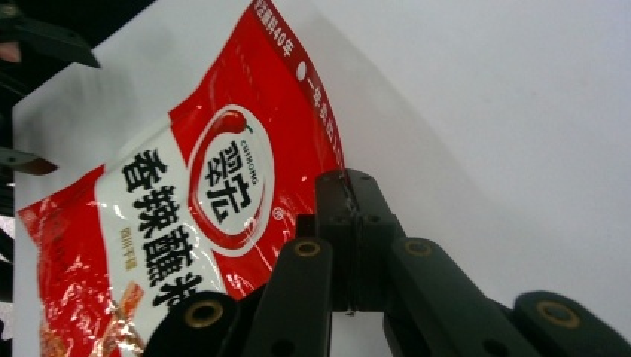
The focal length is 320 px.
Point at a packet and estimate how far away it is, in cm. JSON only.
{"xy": [170, 226], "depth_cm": 17.5}
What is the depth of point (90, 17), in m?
0.297
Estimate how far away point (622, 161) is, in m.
0.118
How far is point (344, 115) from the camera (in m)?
0.167
